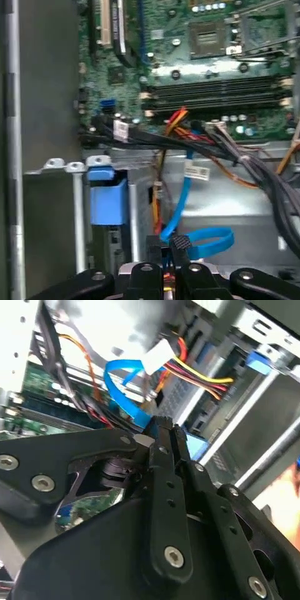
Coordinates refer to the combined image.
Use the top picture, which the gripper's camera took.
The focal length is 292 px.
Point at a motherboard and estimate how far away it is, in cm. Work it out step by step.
Position in the image: (208, 39)
Endpoints: (79, 49), (295, 49)
Span in pixels = 295 - 79 = 216 px
Real span ≈ 24.8 cm
Distance = focal length * real span / span in pixels = 292 * 24.8 / 216 = 33.5 cm
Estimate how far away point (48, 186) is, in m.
0.279
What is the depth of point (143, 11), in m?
0.346
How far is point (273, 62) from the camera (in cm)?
31.4
